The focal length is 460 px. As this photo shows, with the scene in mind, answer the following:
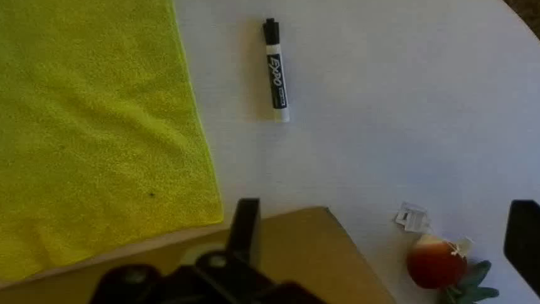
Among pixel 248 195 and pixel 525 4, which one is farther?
pixel 525 4

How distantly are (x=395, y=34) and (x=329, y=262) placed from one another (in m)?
0.288

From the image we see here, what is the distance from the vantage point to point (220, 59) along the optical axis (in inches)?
21.05

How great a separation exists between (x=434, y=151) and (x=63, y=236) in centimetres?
49.1

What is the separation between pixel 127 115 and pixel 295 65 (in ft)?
0.669

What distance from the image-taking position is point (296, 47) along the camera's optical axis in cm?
54.6

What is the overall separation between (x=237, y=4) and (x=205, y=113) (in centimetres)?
13.1

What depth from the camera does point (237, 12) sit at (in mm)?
520

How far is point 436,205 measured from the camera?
661mm

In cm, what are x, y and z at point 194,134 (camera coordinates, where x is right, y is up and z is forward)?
(-8.9, 2.1, 55.9)

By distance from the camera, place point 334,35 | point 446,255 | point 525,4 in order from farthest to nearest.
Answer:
point 525,4 → point 446,255 → point 334,35

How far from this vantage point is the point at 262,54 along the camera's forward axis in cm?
54.2

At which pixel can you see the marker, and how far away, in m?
(276, 76), 0.545 m

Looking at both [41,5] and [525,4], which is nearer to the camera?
[41,5]

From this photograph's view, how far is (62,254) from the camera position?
0.579 metres

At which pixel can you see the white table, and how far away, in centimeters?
(415,85), 59.0 centimeters

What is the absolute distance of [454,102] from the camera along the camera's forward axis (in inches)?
23.85

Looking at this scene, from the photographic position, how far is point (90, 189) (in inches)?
21.96

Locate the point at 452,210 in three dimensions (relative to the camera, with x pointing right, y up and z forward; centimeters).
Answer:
(27.0, -8.7, 66.8)
